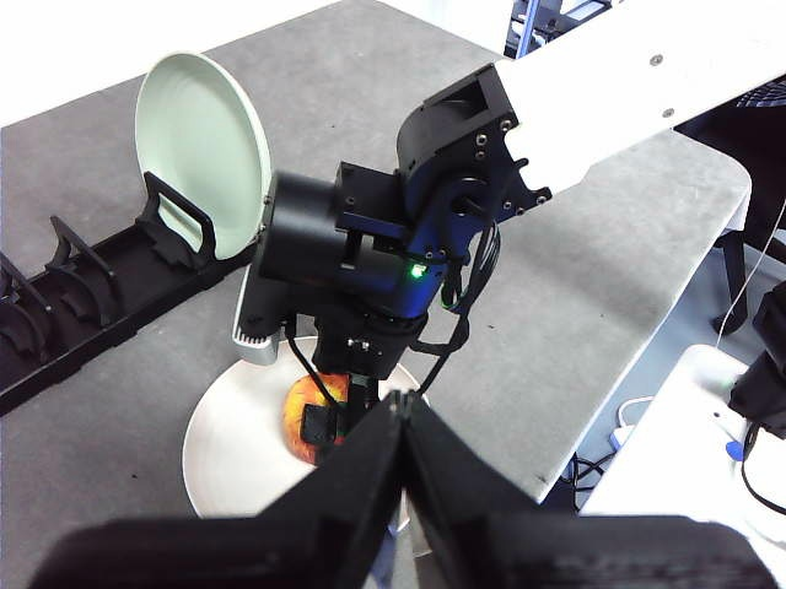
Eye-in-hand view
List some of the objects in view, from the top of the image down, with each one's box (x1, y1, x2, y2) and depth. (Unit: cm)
white plate: [135, 53, 271, 259]; 56.6 cm
white plate: [183, 342, 418, 518]; 45.0 cm

